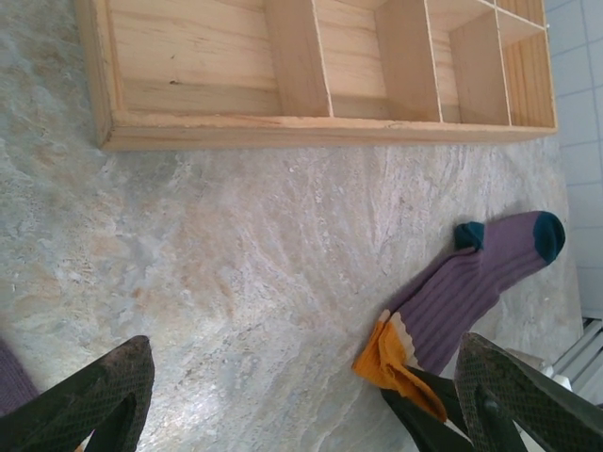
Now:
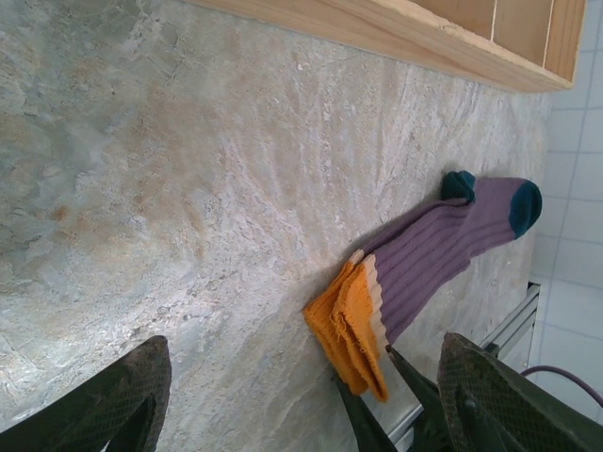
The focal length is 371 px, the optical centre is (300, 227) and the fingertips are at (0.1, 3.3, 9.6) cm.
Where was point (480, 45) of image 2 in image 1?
[430, 128]
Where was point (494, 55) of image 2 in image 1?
[448, 130]
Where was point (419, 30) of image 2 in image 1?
[371, 132]
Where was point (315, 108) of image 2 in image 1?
[308, 196]
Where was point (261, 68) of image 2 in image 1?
[261, 177]
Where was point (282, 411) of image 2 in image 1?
[314, 444]
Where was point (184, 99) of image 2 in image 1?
[209, 208]
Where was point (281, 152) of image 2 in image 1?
[284, 231]
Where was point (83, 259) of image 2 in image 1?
[151, 322]
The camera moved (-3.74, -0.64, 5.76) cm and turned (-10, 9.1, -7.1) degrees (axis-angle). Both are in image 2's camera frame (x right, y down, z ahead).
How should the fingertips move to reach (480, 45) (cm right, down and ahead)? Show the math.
Match in image 1: (430, 128)
Lens distortion: small
With the camera's turn undone = (430, 128) rotated by (10, -9.1, 7.1) degrees = (388, 75)
Shift in x = 388 − 480 = -92 px
Pixels from centre = 388 − 300 = 88 px
Depth = (focal length × move right − pixels from centre × move ahead) ÷ shift = (371 × (-3.74) − 88 × 5.76) ÷ (-92) = (-1387.54 − 506.88) ÷ (-92) = -1894.42 ÷ (-92) = 20.6 cm
Right of the camera ≈ 10.2 cm
Down from the camera ≈ -10.3 cm
From the fingertips = (right, down, depth) − fingertips = (10.2, -10.3, 20.6) − (0.1, 3.3, 9.6) = (10.1, -13.6, 11.0) cm
Between the fingers? no
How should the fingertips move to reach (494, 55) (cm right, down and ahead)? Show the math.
Match in image 1: (448, 130)
Lens distortion: small
With the camera's turn undone = (448, 130) rotated by (10, -9.1, 7.1) degrees = (404, 80)
Shift in x = 404 − 494 = -90 px
Pixels from centre = 404 − 300 = 104 px
Depth = (focal length × move right − pixels from centre × move ahead) ÷ shift = (371 × (-3.74) − 104 × 5.76) ÷ (-90) = (-1387.54 − 599.04) ÷ (-90) = -1986.58 ÷ (-90) = 22.1 cm
Right of the camera ≈ 11.7 cm
Down from the camera ≈ -10.4 cm
From the fingertips = (right, down, depth) − fingertips = (11.7, -10.4, 22.1) − (0.1, 3.3, 9.6) = (11.6, -13.7, 12.5) cm
Between the fingers? no
